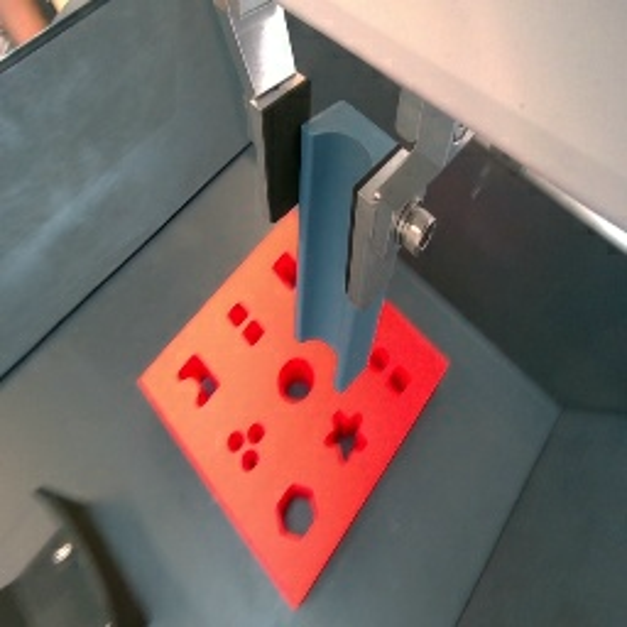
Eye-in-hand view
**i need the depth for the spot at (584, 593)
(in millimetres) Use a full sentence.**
The estimated depth of the spot at (584, 593) from the camera is 305 mm.

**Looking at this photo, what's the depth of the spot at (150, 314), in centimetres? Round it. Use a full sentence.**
Seen from the camera, the spot at (150, 314) lies at a depth of 48 cm.

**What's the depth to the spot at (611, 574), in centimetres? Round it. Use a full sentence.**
From where the picture was taken, the spot at (611, 574) is about 30 cm away.

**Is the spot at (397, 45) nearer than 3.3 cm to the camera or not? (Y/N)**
N

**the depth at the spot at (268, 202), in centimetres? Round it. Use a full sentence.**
The estimated depth of the spot at (268, 202) from the camera is 15 cm.

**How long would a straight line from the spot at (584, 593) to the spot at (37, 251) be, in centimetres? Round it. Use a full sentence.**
The vector from the spot at (584, 593) to the spot at (37, 251) has a length of 61 cm.

